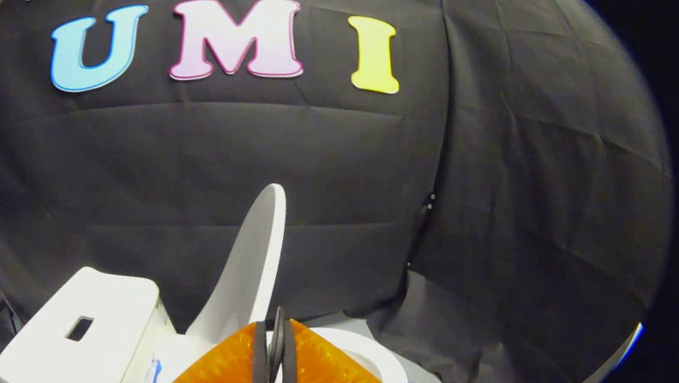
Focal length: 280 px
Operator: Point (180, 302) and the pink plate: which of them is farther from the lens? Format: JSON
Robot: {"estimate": null}
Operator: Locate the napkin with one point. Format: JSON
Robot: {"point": null}
Operator: how far away is point (141, 366) from the camera in this shot
I need it in centimetres. Format: JSON
Robot: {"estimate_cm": 25.0}
Operator: Let me know the depth of point (441, 173). I need it in centimetres. Format: JSON
Robot: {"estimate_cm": 97.3}
Operator: Where in the image do you see any seat, and how far from the camera (in centimetres)? Format: JSON
Robot: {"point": [380, 357], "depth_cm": 45.7}
